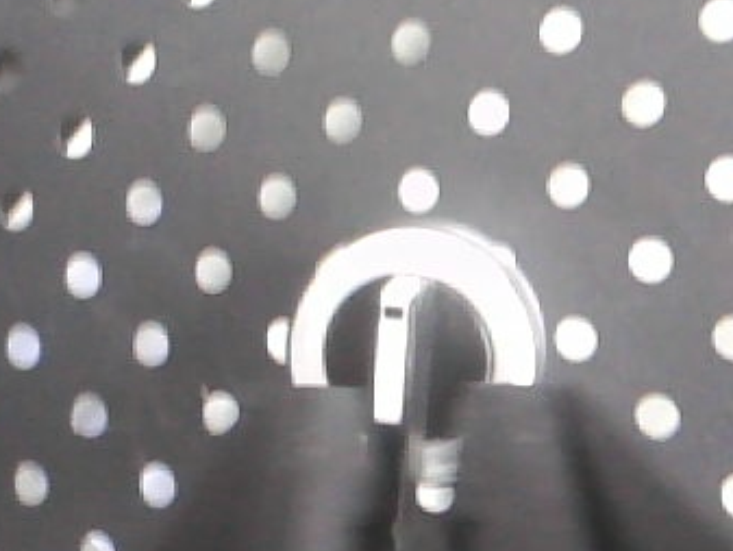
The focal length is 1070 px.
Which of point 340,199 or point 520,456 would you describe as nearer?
point 520,456

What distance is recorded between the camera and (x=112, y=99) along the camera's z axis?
183 millimetres

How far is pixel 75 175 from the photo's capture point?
18.6 cm

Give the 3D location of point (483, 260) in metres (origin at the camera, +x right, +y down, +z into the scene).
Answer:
(0.017, -0.002, 0.151)

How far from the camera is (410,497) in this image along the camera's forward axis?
0.153m

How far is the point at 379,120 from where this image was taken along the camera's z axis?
17.3 cm

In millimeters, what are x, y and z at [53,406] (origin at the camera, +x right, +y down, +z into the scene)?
(-54, 22, 193)

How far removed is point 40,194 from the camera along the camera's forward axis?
188 millimetres

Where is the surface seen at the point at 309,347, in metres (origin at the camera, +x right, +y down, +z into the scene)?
(-0.008, 0.010, 0.156)

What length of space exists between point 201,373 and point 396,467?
0.071 meters

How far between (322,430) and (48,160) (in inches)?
4.02

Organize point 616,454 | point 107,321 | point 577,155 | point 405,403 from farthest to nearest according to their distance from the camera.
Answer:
point 107,321 → point 577,155 → point 405,403 → point 616,454

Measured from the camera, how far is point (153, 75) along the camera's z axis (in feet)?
0.592

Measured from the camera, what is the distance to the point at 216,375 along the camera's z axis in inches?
7.28

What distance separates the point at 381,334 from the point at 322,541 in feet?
0.197

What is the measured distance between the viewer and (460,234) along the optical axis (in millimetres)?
170

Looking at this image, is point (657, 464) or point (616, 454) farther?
point (657, 464)

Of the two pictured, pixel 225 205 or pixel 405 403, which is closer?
pixel 405 403

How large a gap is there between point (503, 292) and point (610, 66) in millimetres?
42

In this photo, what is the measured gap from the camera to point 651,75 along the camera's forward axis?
16.3 centimetres

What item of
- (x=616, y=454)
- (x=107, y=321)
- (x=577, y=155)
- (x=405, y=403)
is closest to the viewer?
(x=616, y=454)

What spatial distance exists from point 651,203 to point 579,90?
0.021 m

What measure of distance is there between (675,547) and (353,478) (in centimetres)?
3.0
